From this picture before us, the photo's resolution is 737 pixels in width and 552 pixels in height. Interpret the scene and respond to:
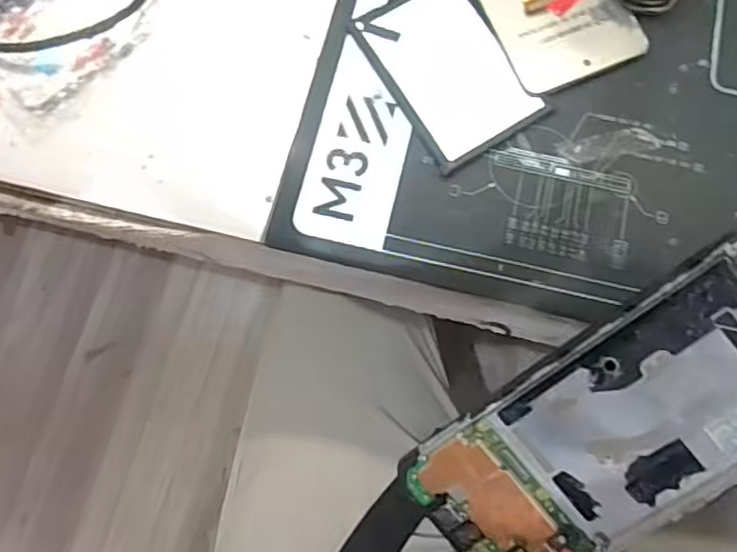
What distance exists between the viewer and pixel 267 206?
0.300 metres

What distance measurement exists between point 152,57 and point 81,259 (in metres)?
0.905

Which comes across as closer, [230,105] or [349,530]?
[230,105]

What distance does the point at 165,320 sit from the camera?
1.119 metres

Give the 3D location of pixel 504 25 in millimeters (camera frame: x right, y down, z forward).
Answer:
(67, -123, 296)

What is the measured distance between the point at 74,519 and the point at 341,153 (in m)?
0.992

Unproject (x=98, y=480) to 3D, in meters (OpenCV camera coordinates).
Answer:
(-0.419, 0.316, 1.090)

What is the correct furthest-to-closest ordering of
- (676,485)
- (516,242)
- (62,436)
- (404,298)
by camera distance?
1. (62,436)
2. (404,298)
3. (516,242)
4. (676,485)

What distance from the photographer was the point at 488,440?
0.234 meters

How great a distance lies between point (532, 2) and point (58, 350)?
3.434 ft

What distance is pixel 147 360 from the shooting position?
1114 mm

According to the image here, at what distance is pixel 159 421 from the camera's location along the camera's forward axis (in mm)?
1104

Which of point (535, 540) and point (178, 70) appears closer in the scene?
point (535, 540)

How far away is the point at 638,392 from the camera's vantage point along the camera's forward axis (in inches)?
8.55

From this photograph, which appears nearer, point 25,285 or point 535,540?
point 535,540

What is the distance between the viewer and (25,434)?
1.104 meters

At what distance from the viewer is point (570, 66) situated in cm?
29.4

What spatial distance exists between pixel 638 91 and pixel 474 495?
0.202 m

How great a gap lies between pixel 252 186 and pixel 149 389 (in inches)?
35.00

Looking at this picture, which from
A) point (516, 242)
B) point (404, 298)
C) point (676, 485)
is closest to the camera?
point (676, 485)

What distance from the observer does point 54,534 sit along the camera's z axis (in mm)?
1075

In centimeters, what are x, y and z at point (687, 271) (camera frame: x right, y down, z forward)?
(10.3, -0.2, 19.7)

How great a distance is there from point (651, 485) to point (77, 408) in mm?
1057
